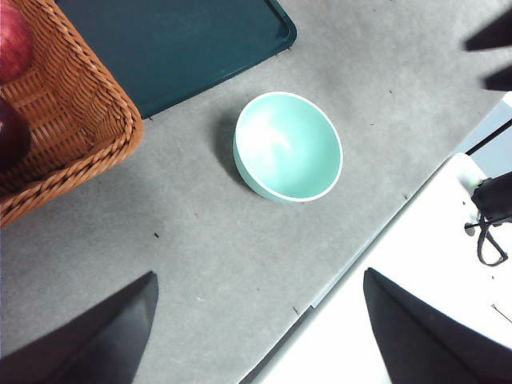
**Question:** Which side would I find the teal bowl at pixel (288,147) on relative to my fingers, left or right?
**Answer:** Right

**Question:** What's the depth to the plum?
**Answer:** 26.7 cm

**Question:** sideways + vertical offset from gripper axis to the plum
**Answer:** Left by 18.4 cm and up by 1.9 cm

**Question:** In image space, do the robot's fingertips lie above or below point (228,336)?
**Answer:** Above

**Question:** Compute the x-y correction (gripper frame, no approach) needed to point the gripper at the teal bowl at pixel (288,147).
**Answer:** Right by 3.0 cm and down by 3.0 cm

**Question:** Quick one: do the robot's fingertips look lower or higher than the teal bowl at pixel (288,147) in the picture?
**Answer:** Lower

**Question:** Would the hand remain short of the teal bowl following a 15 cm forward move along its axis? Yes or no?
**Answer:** Yes

